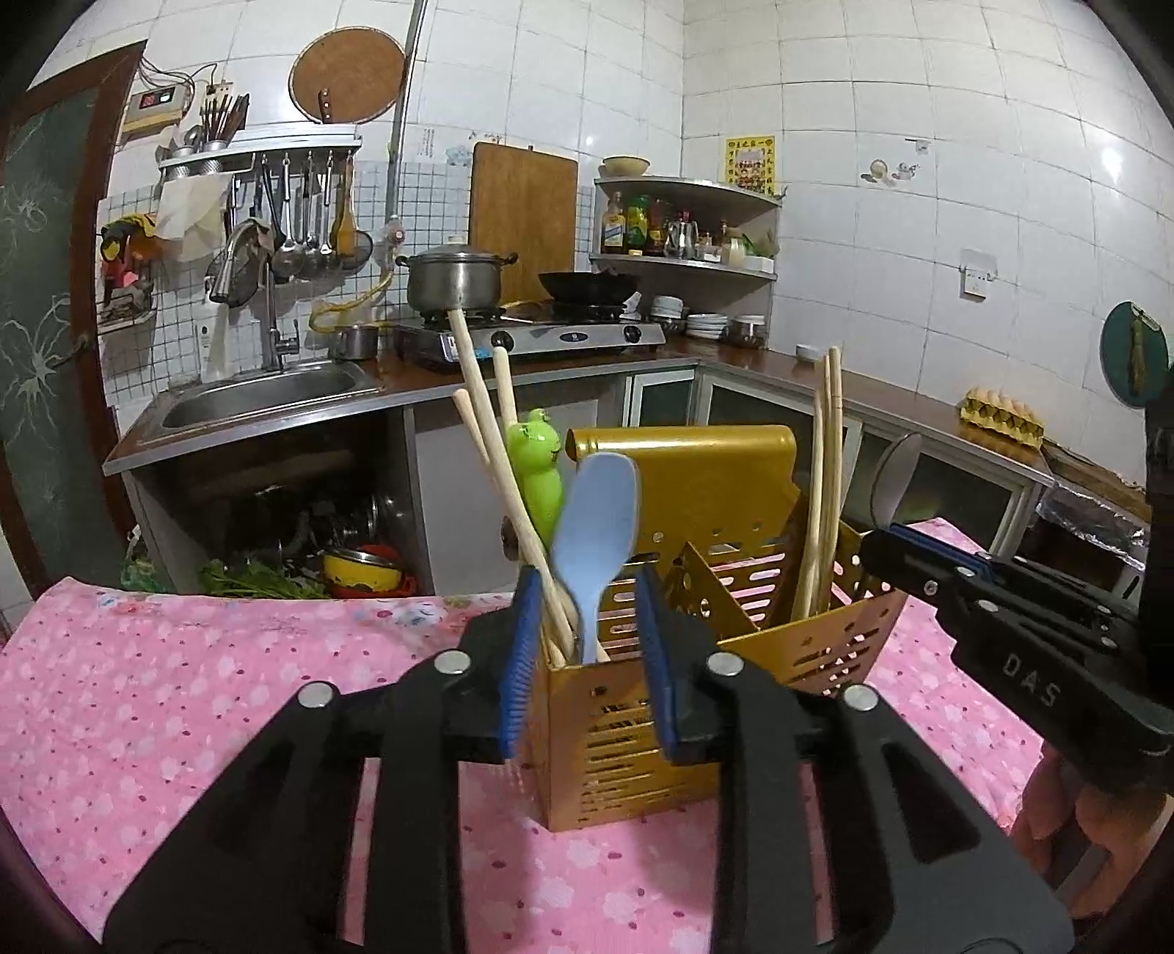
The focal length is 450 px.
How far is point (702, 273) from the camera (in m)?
1.859
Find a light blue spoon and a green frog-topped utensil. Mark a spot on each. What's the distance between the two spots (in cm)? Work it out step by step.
Light blue spoon: at (593, 544), depth ≈ 16.0 cm
Green frog-topped utensil: at (532, 442), depth ≈ 15.3 cm
Difference across the image ≈ 4.2 cm
Depth difference = 16.0 - 15.3 = 0.7 cm
Total distance = sqrt(difference across the image^2 + depth difference^2) = sqrt(4.2^2 + 0.7^2) = 4.3 cm
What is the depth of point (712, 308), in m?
1.877
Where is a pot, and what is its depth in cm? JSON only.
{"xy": [352, 343], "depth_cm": 107.8}
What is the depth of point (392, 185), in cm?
107.0
